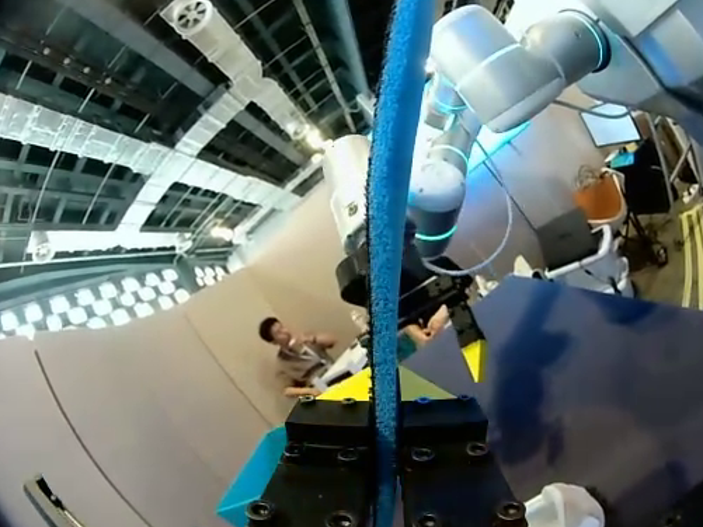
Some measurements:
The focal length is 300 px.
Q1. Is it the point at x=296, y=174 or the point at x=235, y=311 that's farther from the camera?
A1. The point at x=296, y=174

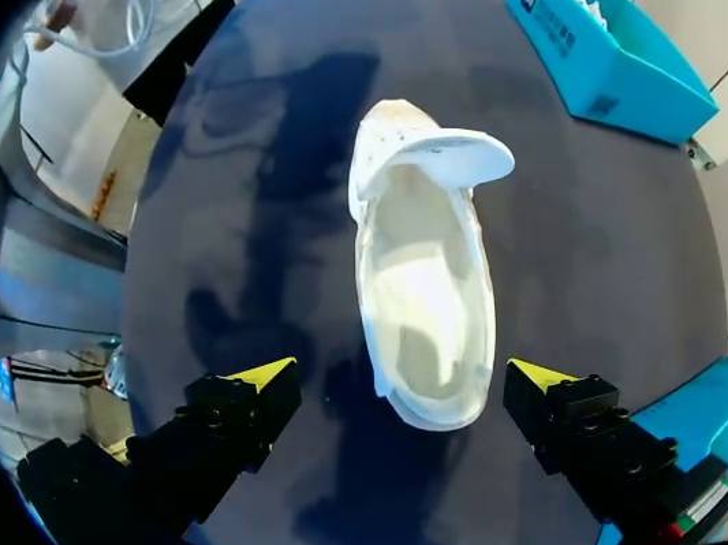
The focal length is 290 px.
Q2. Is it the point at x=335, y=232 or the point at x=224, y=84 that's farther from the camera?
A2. The point at x=224, y=84

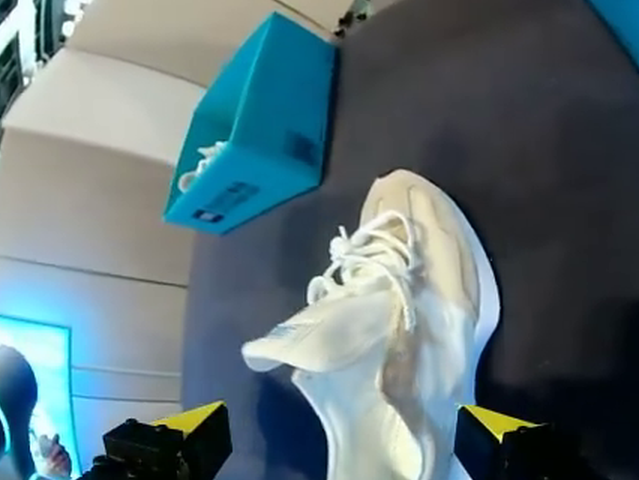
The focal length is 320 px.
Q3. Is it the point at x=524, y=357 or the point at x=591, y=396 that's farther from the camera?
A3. The point at x=524, y=357

